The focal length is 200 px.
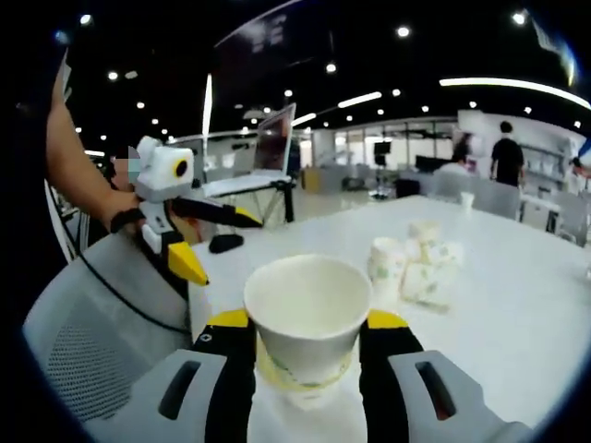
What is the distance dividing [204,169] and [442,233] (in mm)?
6340

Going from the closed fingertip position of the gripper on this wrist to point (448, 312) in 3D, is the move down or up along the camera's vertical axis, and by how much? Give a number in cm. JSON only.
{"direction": "down", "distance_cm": 7.8}

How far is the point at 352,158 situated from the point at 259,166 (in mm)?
5147

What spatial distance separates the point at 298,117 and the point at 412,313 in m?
6.359

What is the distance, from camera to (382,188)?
5046 mm

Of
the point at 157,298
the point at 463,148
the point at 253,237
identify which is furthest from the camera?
the point at 463,148

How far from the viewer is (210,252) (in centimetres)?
45.8

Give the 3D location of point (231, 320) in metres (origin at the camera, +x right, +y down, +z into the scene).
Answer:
(-0.036, 0.048, 0.082)

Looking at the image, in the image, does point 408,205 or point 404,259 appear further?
point 408,205

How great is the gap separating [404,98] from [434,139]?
1.382 m

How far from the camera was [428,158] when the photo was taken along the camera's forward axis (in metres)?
4.183

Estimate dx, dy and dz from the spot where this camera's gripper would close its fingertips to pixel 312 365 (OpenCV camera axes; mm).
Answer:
(-8, 13, -51)

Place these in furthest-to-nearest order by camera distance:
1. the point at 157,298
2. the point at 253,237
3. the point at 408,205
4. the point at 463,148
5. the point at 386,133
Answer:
the point at 386,133 > the point at 463,148 > the point at 408,205 > the point at 253,237 > the point at 157,298

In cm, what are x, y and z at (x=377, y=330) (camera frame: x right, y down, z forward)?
(3.3, 4.9, 7.6)

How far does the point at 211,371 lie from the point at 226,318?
0.040 metres

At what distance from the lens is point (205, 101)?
11.753ft

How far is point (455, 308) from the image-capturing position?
0.705 ft

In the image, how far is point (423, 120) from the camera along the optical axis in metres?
4.141

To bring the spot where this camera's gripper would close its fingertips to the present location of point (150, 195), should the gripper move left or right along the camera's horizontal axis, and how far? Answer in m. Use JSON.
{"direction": "left", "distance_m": 0.190}

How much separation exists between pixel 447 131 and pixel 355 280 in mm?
5780

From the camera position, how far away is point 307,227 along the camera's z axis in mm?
614

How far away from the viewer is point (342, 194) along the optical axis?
5419 millimetres

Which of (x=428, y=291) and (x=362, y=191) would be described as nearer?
(x=428, y=291)

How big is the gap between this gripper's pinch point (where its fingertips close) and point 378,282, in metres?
0.175

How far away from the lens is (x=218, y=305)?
27.0cm

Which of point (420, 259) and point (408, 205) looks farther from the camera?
point (408, 205)

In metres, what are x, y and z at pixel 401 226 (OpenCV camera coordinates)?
(0.308, 0.010, 0.580)
